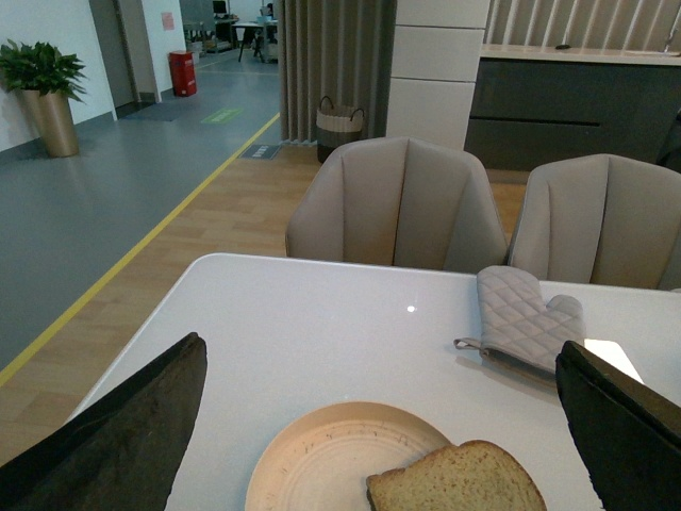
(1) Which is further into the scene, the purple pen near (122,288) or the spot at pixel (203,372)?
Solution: not in view
(2) Could you estimate how far the plate near (320,457) is from the camera? (in inches) Just the number.
Solution: 17.7
(3) Can the camera see the bread right now? (yes/no)
Solution: yes
